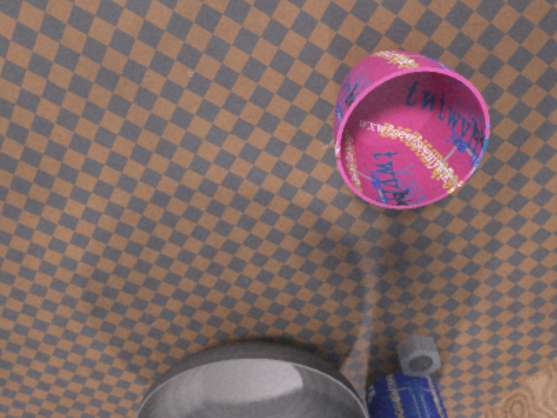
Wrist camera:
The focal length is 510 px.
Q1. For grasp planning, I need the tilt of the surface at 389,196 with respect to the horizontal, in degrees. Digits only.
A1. 87

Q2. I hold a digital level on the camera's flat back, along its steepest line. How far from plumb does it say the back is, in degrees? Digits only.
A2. 58

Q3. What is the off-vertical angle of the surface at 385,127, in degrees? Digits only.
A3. 90

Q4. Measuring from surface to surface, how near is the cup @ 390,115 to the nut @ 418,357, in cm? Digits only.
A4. 13.9

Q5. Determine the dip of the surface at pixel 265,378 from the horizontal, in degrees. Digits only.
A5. 0

